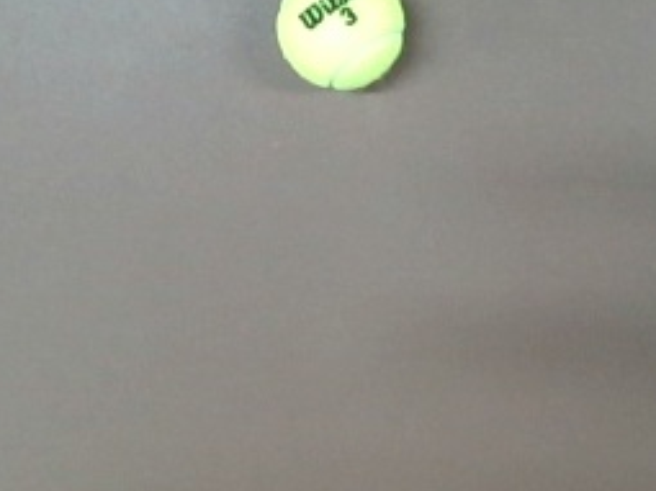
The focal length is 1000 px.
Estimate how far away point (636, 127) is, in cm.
58.2
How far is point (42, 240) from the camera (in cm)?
61.0
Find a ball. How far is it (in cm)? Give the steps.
Position in the image: (340, 26)
Edge pixels: (276, 25), (402, 25)
Apparent size = 402 - 276 = 126 px
Real size: about 6.7 cm
Distance from the camera = focal length * real size / apparent size = 1000 * 6.7 / 126 = 53.2 cm
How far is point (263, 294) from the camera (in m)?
0.61
